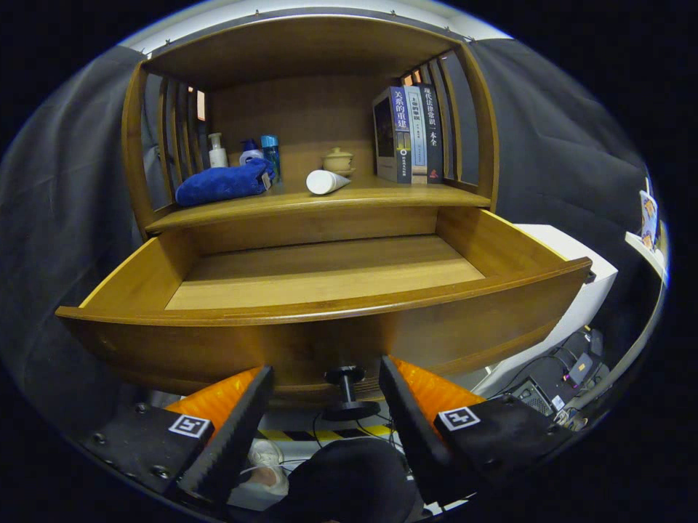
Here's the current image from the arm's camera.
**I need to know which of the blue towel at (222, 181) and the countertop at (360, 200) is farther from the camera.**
the blue towel

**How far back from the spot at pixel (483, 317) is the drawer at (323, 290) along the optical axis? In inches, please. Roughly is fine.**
7 inches

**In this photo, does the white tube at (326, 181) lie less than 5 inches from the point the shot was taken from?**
no

